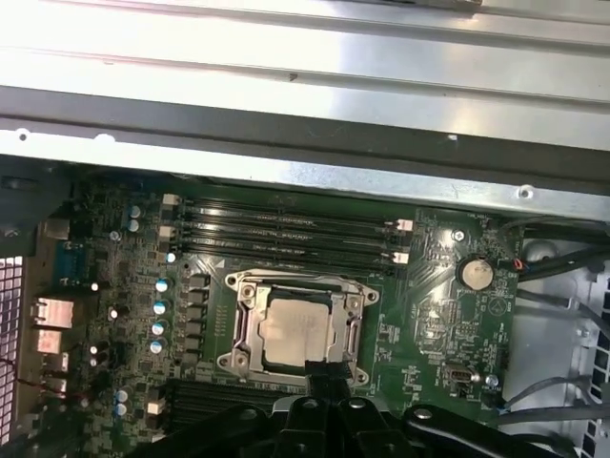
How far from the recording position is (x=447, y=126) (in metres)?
0.276

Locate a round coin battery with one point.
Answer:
[476, 273]

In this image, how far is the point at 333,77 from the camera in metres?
0.277

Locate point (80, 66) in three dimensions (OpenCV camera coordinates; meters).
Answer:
(-0.164, -0.122, 0.272)

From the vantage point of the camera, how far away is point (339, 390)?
0.131 meters

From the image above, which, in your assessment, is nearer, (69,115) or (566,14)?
(69,115)

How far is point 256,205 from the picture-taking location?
0.253 m

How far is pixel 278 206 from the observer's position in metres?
0.253

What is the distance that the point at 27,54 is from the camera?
267 mm

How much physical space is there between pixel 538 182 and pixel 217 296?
0.675 feet

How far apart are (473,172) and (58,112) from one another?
11.5 cm

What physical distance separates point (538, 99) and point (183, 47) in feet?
0.865

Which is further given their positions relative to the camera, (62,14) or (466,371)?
(62,14)

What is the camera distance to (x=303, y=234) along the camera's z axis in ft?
0.828

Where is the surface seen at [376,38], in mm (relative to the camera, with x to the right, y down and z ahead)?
(53, -143, 274)

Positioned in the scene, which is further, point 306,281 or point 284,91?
point 284,91

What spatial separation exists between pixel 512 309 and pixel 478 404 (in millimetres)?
69

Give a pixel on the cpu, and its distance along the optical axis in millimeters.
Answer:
[298,336], 249 millimeters

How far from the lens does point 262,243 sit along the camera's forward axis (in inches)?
9.98
